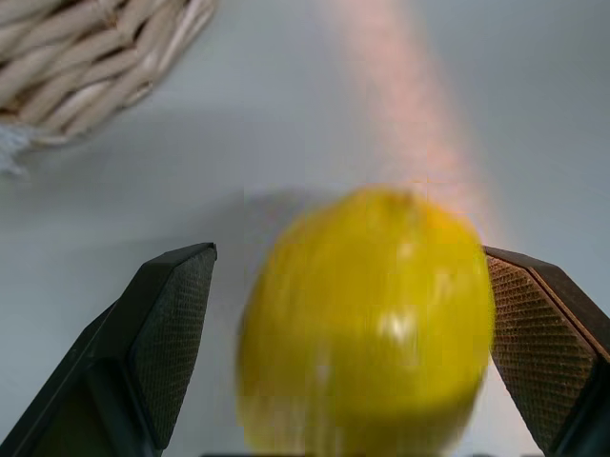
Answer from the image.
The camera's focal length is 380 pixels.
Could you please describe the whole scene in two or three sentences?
A shiny, rounded yellow object that looks like a fruit sits between two dark gripper fingers with textured inner pads. It is over a pale, plain surface with a soft pinkish streak of light across it. Part of a woven basket is visible in the top left corner.
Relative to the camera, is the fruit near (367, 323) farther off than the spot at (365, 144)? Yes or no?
No
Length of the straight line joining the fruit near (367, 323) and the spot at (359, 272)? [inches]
About 0.3 inches
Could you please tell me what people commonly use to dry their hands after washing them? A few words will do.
A towel
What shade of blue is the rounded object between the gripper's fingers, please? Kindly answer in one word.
Yellow
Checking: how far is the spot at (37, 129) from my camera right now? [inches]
About 4.2 inches
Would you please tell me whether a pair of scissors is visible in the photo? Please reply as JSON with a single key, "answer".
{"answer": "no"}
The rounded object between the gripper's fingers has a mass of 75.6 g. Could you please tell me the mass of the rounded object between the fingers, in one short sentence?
Its mass is 75.6 g.
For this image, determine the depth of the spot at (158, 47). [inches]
About 4.6 inches
